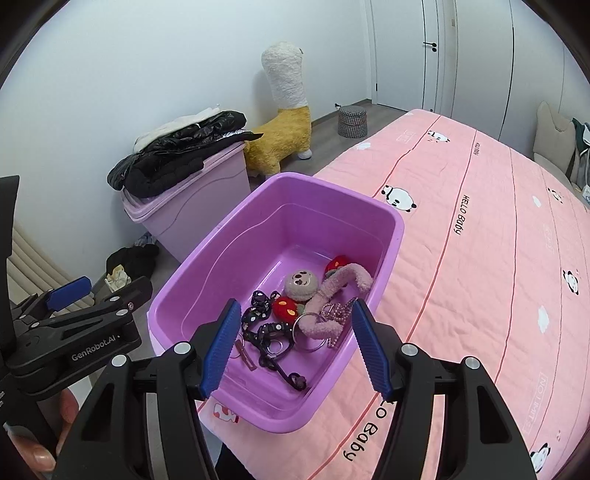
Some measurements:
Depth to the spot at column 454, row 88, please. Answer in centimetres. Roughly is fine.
122 centimetres.
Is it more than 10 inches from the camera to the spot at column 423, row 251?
Yes.
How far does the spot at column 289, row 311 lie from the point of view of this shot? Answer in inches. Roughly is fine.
16 inches.
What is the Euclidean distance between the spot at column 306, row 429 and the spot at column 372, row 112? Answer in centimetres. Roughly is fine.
289 centimetres.
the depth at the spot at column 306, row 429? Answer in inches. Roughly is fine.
12 inches.
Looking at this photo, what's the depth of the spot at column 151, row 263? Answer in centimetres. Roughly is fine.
118 centimetres.
